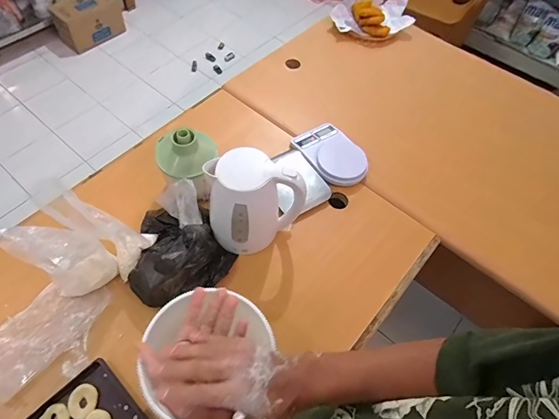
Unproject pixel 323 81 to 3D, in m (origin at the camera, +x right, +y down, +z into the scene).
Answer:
(0.137, -0.404, 1.156)

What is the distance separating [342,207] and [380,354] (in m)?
0.513

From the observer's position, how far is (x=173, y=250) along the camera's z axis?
0.756m

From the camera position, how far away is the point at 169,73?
1.969m

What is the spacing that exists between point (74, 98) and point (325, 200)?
1.668 metres

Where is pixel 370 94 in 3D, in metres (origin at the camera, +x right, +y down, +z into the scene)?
(0.287, -0.365, 1.173)

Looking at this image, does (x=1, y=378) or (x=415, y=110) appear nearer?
(x=1, y=378)

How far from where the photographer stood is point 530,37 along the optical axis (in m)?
2.266

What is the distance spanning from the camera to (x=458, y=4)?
2.037 meters

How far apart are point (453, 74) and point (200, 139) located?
2.820ft

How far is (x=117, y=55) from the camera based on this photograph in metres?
2.125

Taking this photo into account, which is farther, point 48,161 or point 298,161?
point 48,161

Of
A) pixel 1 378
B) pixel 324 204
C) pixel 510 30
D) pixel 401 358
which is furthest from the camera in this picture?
pixel 510 30

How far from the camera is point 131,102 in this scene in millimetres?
1897

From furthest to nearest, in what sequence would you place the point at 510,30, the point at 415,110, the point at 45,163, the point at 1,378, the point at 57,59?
the point at 510,30, the point at 57,59, the point at 45,163, the point at 415,110, the point at 1,378

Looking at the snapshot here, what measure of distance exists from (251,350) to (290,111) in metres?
0.860

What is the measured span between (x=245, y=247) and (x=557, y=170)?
3.500ft

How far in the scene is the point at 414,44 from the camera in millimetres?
1208

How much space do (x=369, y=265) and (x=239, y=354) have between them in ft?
1.825

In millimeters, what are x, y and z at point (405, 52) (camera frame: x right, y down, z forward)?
(401, -506, 1204)

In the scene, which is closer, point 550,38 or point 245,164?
point 245,164

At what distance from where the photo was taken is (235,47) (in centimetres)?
261.7

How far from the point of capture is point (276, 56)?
1.115 m
